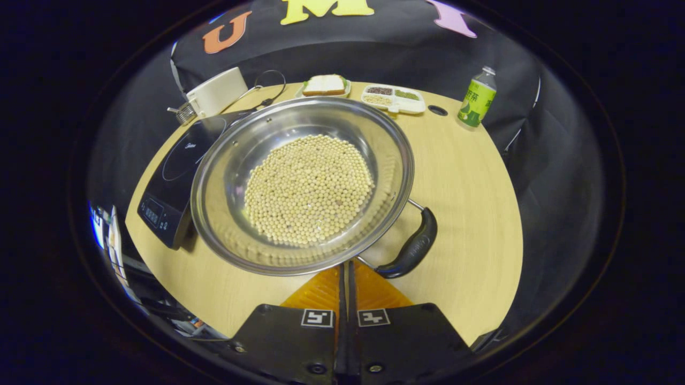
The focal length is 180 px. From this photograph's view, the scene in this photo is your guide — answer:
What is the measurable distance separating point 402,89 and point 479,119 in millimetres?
249

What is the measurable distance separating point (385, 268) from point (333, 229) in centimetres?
7.5

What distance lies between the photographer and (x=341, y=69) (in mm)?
492

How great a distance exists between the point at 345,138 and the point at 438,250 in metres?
0.21

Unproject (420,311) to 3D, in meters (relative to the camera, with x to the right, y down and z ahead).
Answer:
(0.039, 0.066, 0.062)

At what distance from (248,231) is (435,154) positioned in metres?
0.32

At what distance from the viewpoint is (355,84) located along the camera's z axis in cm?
45.2

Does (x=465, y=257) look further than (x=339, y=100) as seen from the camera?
No

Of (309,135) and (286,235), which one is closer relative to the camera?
(286,235)

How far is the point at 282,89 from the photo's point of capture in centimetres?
45.2

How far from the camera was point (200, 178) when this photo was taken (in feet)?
0.56

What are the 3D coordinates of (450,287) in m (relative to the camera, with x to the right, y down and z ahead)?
(0.135, 0.130, 0.158)

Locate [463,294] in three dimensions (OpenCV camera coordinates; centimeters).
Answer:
(15.6, 14.6, 14.9)

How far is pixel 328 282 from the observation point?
0.357ft

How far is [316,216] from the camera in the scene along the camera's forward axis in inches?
7.77

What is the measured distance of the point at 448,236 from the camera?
0.640 ft

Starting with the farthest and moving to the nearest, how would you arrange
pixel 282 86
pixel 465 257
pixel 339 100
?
1. pixel 282 86
2. pixel 339 100
3. pixel 465 257

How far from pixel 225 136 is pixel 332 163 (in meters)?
0.17

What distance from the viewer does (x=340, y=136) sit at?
0.24 metres

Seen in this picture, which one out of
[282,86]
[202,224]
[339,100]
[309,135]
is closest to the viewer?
[202,224]

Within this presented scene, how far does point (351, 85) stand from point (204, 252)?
0.62 meters

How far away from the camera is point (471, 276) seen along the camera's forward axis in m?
0.16

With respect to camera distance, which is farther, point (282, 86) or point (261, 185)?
point (282, 86)
